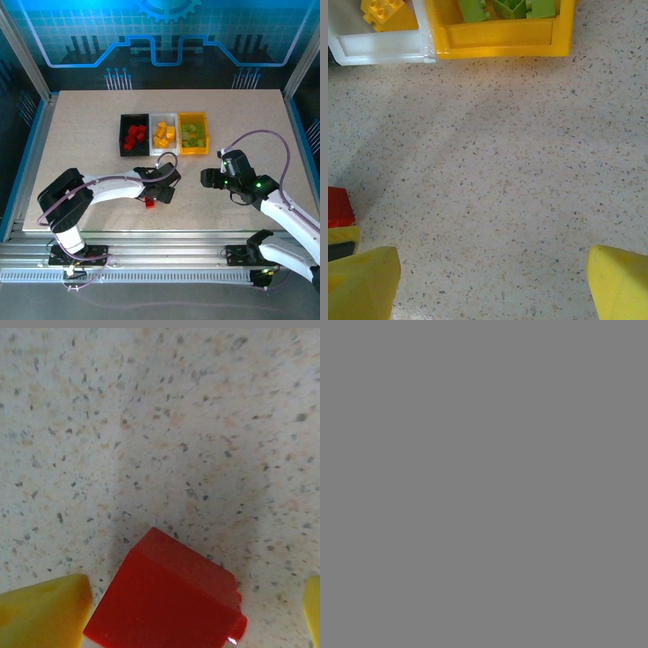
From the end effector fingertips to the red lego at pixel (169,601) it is 14 millimetres.
